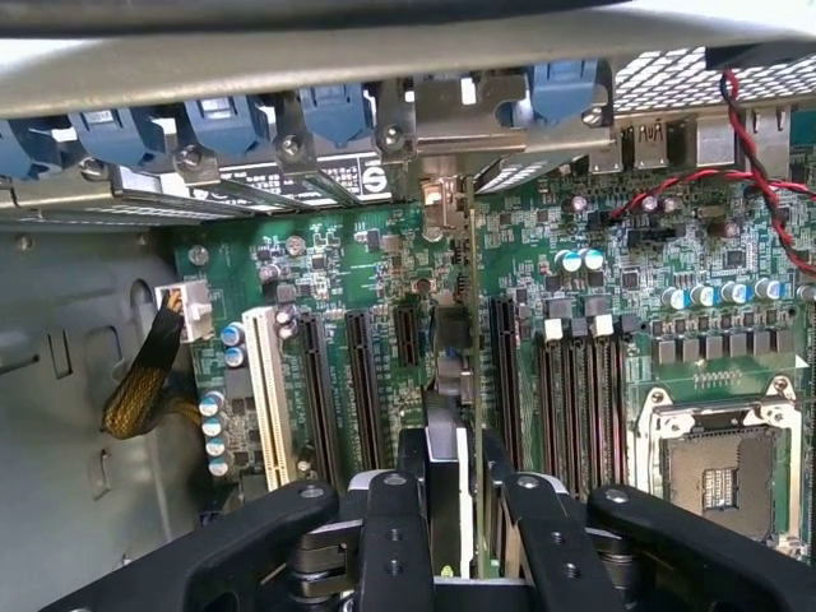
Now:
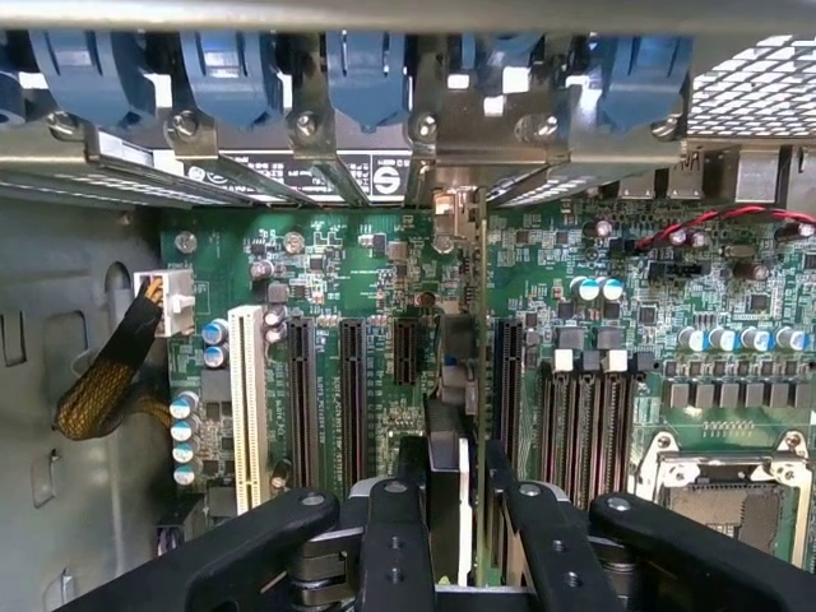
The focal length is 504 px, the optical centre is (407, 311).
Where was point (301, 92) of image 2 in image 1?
[283, 118]
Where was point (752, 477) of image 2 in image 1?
[745, 422]
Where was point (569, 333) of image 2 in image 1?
[557, 304]
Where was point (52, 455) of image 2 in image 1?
[103, 454]
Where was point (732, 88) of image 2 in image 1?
[663, 70]
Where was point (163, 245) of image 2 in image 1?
[178, 260]
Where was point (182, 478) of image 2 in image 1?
[217, 470]
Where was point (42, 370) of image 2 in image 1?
[86, 380]
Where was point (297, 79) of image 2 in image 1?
[279, 108]
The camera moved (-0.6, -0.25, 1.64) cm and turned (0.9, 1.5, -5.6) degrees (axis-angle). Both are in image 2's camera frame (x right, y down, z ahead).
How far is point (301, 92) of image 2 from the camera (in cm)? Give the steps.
In image 1: (283, 118)
Lens distortion: small
Without the rotation = (283, 118) rotated by (-0.9, -1.5, 5.6) degrees = (289, 114)
Parallax in y = 114 - 92 = 22 px
Pixels from centre = 114 - 311 = -197 px
Depth = (focal length * move down - pixels from centre * move ahead) / parallax = (504 * (-0.25) - (-197) * 1.64) / 22 = (-126 - (-323.08)) / 22 = 197.08 / 22 = 9.0 cm
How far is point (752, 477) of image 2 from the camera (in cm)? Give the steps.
In image 1: (745, 422)
Lens distortion: small
Without the rotation = (745, 422) rotated by (-0.9, -1.5, 5.6) degrees = (715, 460)
Parallax in x = 715 - 752 = -37 px
Pixels from centre = 715 - 407 = 308 px
Depth = (focal length * move right - pixels from centre * move ahead) / parallax = (504 * (-0.6) - 308 * 1.64) / (-37) = (-302.4 - 505.12) / (-37) = -807.52 / (-37) = 21.8 cm
